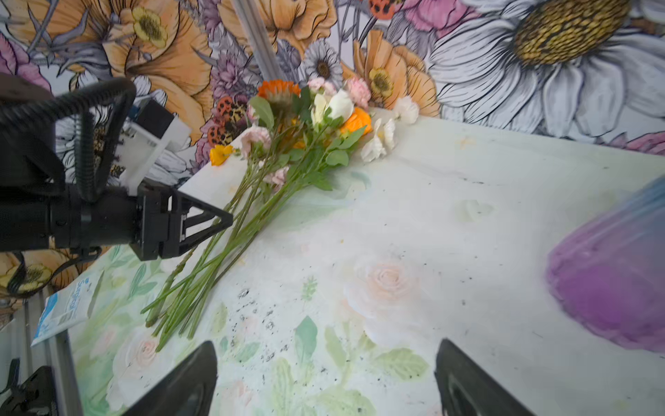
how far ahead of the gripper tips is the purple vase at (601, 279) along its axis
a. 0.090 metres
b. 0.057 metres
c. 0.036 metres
a
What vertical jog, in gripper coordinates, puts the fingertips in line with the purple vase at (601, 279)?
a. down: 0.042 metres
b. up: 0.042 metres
a
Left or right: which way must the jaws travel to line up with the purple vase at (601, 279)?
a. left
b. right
b
